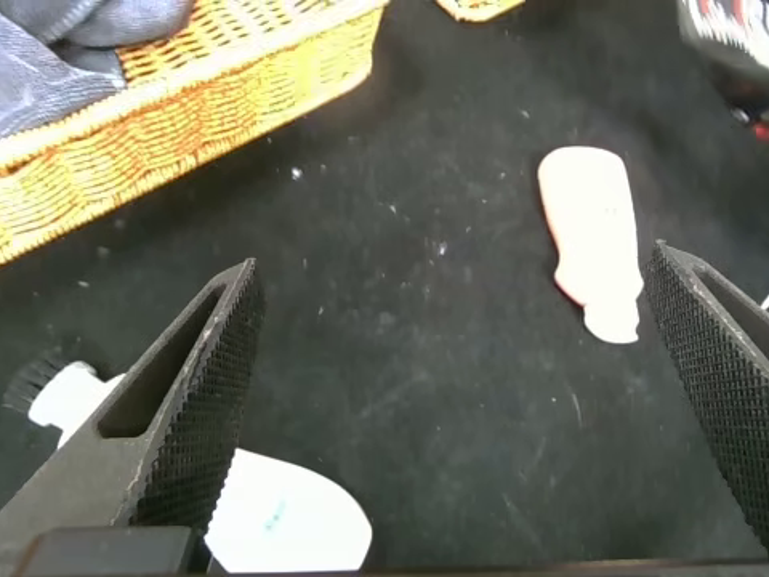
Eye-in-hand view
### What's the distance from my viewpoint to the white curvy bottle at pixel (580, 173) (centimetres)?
Roughly 30.3 cm from the viewpoint.

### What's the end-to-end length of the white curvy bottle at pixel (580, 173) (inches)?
Probably 4.6 in.

